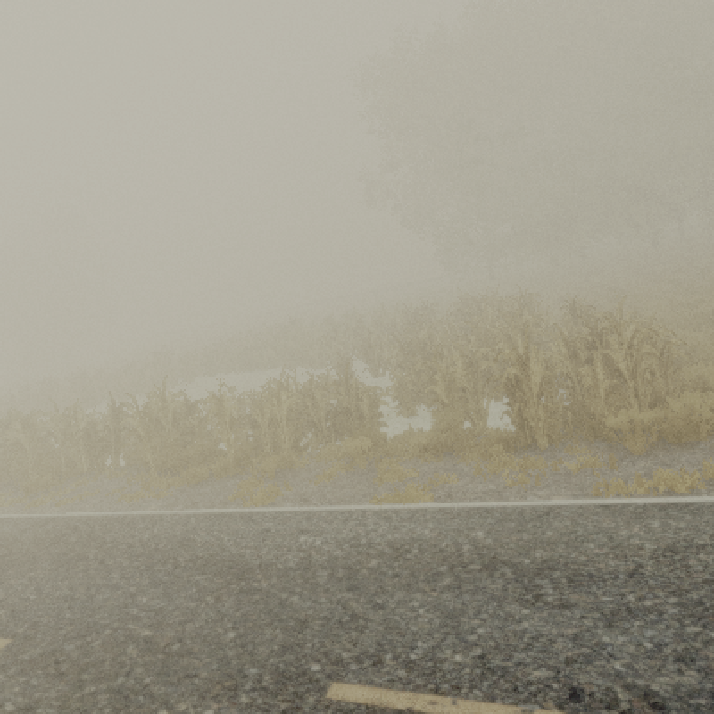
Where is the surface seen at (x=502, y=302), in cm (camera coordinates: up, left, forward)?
(174, -434, 1818)

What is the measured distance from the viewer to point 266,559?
7326 mm

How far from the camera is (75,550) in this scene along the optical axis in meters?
8.76

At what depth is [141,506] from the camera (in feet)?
35.6

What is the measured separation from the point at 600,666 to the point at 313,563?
3.31 m

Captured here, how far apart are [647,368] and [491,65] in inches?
1161

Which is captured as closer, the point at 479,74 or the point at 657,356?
the point at 657,356

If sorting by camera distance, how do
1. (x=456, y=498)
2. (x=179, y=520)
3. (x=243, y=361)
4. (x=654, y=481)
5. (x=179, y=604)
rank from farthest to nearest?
(x=243, y=361) > (x=179, y=520) > (x=456, y=498) > (x=654, y=481) > (x=179, y=604)

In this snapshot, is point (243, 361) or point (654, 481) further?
point (243, 361)

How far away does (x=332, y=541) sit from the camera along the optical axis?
7524 millimetres

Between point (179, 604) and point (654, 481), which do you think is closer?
point (179, 604)

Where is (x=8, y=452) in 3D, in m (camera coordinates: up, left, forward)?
(-2.75, 10.11, 15.61)

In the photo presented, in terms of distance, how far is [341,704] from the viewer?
469cm

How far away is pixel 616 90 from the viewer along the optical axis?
113 feet

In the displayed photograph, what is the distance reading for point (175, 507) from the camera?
34.2 ft

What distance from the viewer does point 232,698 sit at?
4932 millimetres

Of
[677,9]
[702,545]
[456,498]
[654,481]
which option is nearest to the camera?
[702,545]

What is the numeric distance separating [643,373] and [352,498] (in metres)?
5.11

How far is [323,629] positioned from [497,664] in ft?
5.39

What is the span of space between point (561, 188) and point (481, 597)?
112 feet
